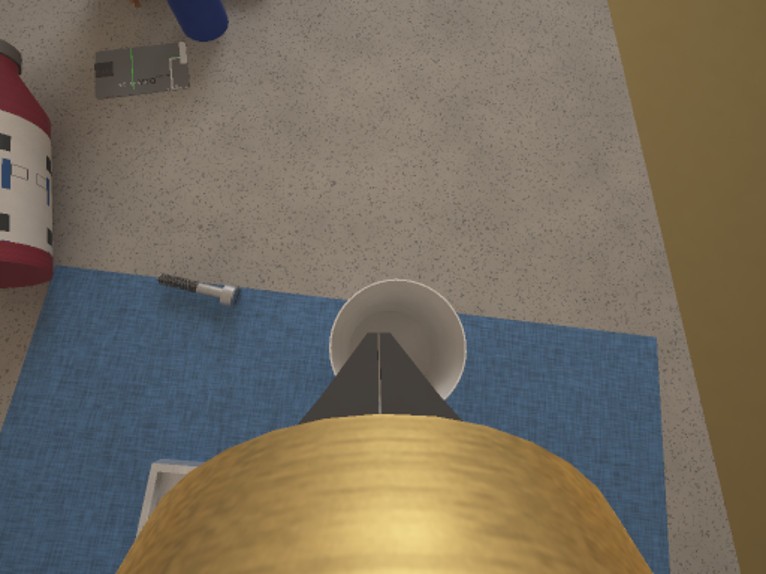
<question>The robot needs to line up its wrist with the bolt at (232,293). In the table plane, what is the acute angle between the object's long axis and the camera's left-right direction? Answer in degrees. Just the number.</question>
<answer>14</answer>
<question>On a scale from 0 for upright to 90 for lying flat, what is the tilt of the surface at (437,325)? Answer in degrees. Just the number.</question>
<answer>5</answer>
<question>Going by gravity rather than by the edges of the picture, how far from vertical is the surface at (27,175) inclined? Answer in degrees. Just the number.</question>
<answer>15</answer>
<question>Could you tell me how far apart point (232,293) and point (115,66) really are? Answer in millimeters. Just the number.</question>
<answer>265</answer>
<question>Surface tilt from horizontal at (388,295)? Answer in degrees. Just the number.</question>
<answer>86</answer>
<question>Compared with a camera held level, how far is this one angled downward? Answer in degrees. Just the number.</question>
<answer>77</answer>
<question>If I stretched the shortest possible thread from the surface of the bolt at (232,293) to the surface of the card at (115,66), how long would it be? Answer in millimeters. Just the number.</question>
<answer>184</answer>
